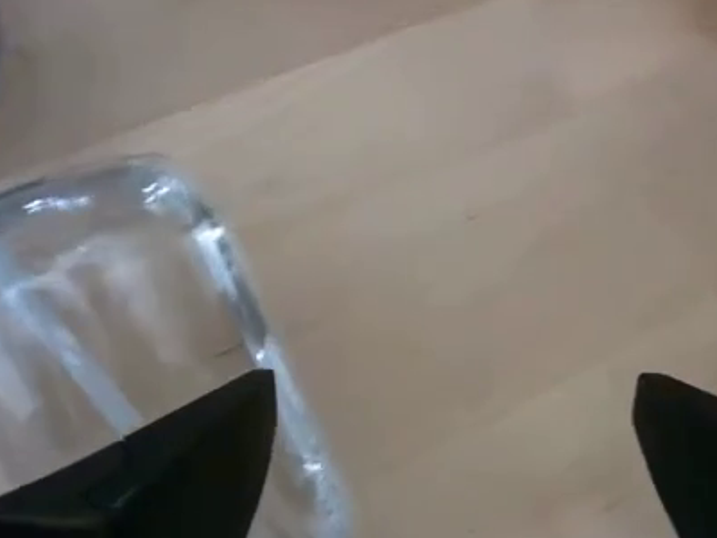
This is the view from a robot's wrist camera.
**Question:** Q: distance between point (355, 268) and point (18, 286)? Answer in centimeters.
**Answer:** 10.8

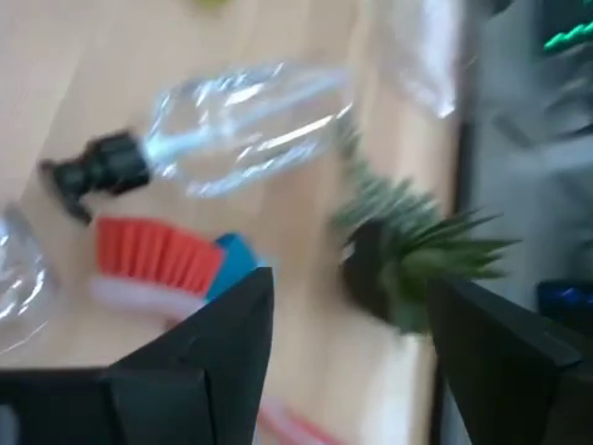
**Question:** Q: distance between point (157, 129) and point (135, 90)? Answer in centimeters.
**Answer:** 2.6

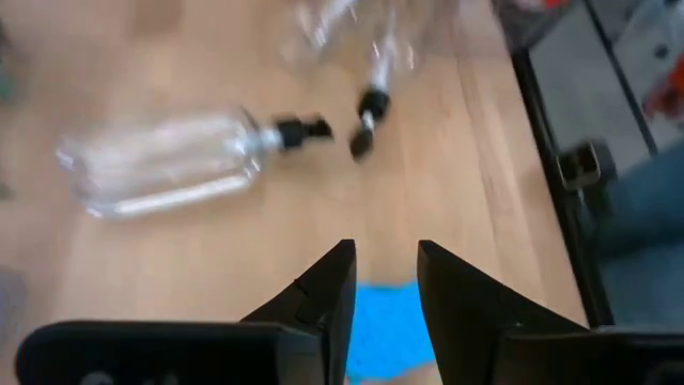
**Question:** Q: distance between point (97, 148) and point (322, 272)? Answer in centimeters.
**Answer:** 30.0

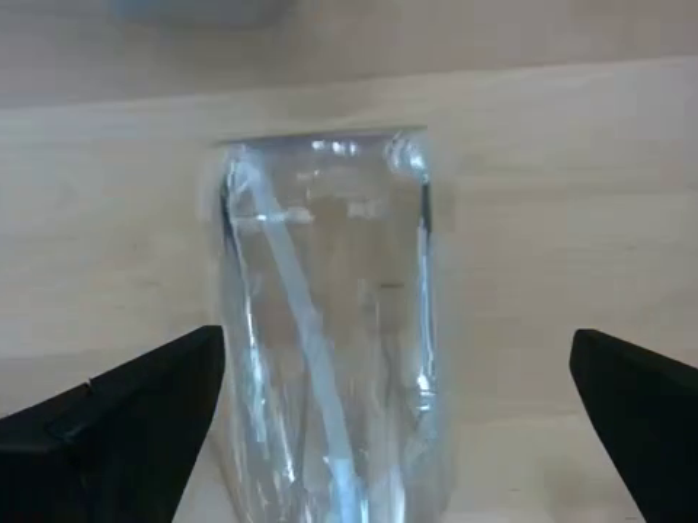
**Question:** Q: distance between point (490, 384) and point (525, 143)? Answer in centimeters.
**Answer:** 10.4

